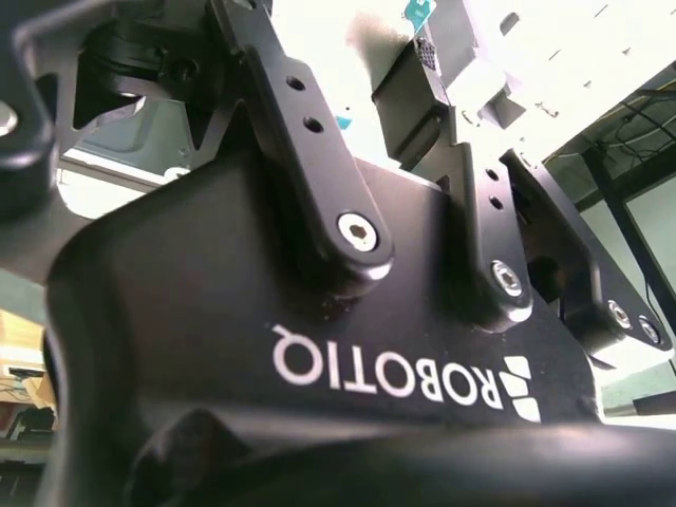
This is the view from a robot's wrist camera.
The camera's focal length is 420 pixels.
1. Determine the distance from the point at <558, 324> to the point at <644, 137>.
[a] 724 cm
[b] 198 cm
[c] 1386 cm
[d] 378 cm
[b] 198 cm
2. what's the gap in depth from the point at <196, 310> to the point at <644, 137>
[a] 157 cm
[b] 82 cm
[a] 157 cm
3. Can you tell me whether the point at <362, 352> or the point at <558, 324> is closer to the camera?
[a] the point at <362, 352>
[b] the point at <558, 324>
[a] the point at <362, 352>
